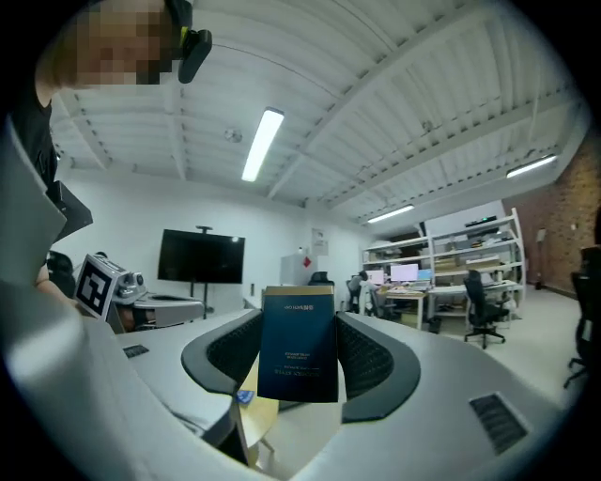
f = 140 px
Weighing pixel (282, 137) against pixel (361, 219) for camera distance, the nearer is pixel (282, 137).
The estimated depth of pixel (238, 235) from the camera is 3.6 m.
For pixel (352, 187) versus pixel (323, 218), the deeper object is pixel (323, 218).
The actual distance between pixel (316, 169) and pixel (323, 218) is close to 2.0 m.
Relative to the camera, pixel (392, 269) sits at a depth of 4.3 m.
